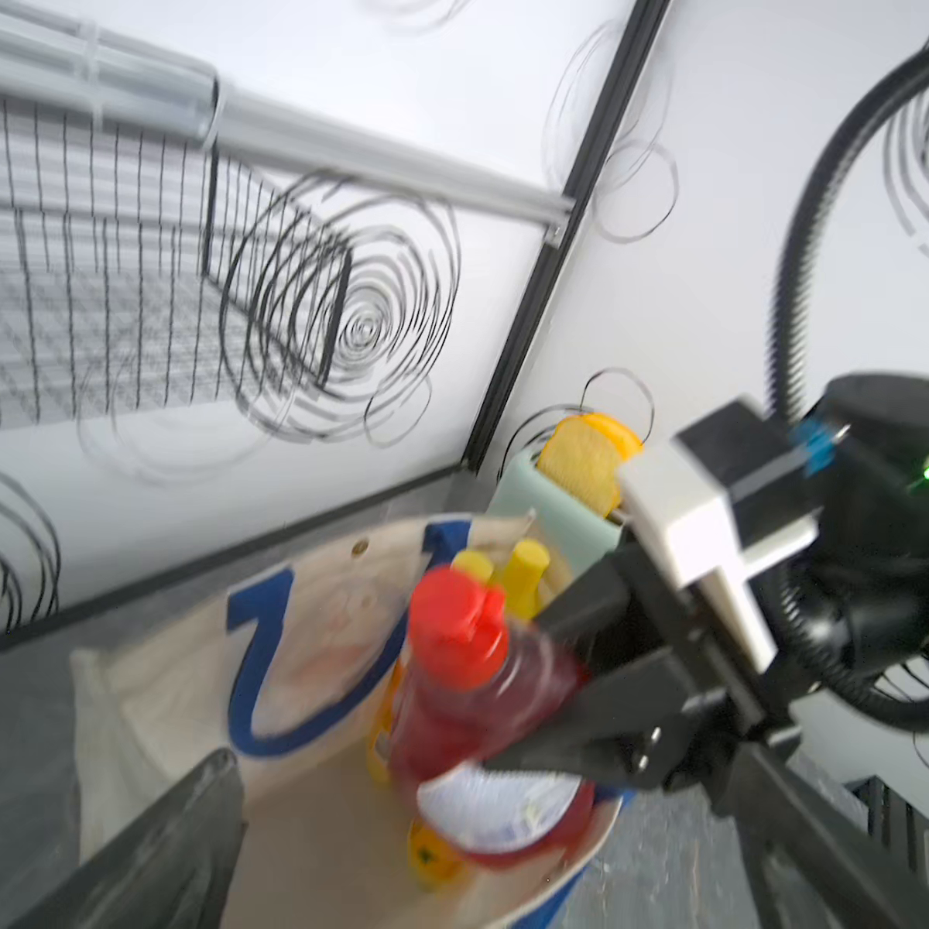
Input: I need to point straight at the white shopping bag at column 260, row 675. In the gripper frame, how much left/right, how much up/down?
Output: Move the gripper 5.2 inches left and 6.0 inches down.
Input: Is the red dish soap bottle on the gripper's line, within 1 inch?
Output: No.
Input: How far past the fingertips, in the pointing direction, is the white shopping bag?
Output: Looks like 6.4 inches.
